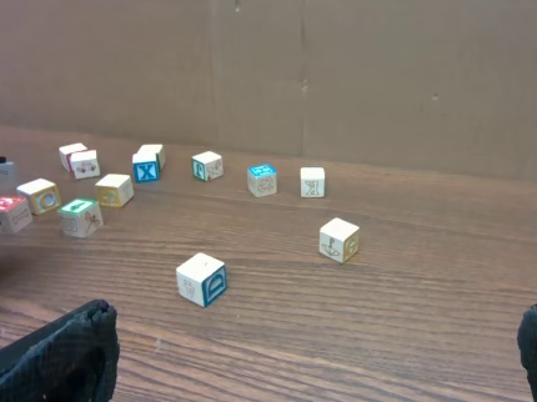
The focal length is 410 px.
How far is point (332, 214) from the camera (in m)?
0.49
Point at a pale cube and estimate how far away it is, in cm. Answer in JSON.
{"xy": [201, 277], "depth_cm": 33.9}
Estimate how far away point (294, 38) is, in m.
0.58
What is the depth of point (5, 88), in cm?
75.0
